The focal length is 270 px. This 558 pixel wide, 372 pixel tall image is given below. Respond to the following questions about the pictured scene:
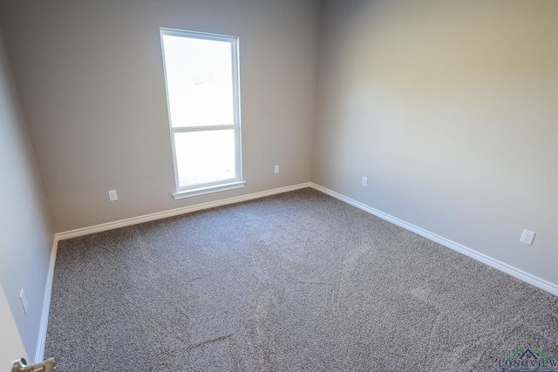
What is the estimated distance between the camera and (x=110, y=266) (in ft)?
7.48

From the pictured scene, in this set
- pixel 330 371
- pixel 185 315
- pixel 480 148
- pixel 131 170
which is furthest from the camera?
pixel 131 170

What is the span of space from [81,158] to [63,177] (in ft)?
0.78

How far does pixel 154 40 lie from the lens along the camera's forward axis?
2.61 meters

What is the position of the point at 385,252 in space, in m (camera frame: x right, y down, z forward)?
(0.99, 0.62, 2.54)

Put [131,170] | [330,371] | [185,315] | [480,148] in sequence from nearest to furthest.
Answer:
[330,371]
[185,315]
[480,148]
[131,170]

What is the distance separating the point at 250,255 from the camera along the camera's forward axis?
2467 millimetres

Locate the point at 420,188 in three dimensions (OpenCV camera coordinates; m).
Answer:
(1.46, 0.03, 2.81)

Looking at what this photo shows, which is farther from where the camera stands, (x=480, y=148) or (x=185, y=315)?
(x=480, y=148)

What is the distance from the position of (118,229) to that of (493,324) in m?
3.30

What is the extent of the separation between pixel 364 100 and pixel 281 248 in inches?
76.3

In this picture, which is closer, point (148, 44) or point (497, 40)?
point (497, 40)

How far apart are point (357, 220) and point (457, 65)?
1.76m

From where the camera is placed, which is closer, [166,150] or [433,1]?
[433,1]

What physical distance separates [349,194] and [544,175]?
192 cm

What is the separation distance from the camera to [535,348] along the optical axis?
1589mm

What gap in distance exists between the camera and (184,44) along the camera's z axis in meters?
2.82

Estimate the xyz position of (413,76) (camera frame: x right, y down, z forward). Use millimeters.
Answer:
(1311, -1069, 2656)

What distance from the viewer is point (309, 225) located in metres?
3.04

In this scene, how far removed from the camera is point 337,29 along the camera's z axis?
3.28m

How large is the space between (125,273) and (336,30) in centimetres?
341

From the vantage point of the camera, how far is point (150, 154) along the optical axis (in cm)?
290

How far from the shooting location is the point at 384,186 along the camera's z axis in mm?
3160
